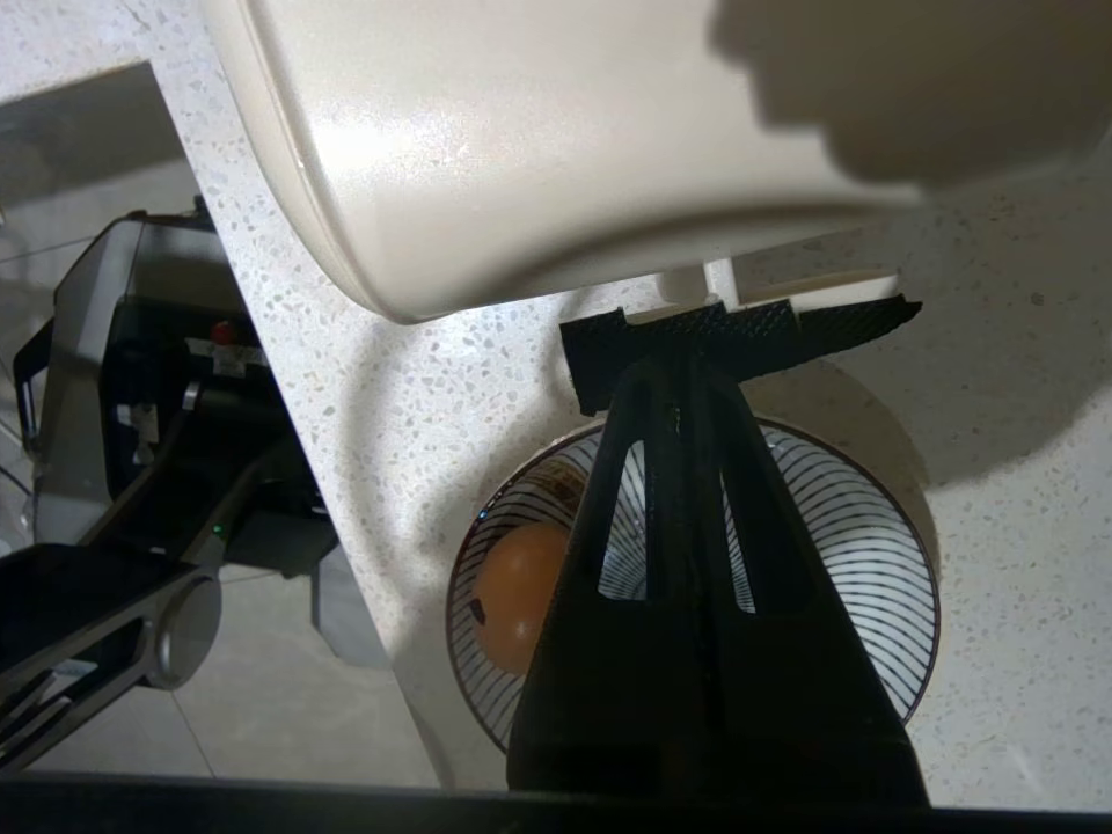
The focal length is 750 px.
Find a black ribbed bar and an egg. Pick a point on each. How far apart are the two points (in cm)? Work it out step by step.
Black ribbed bar: pixel (842, 324), depth: about 12.5 cm
Egg: pixel (512, 597), depth: about 26.1 cm
Gap in the image plane: about 10.6 cm
Depth gap = 26.1 - 12.5 = 13.6 cm
Total distance = sqrt(gap in the image plane^2 + depth gap^2) = sqrt(10.6^2 + 13.6^2) = 17.2 cm
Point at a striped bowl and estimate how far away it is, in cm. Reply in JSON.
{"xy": [877, 556], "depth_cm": 26.0}
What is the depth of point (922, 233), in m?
0.25
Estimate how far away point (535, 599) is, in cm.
26.2
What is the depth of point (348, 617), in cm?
95.8
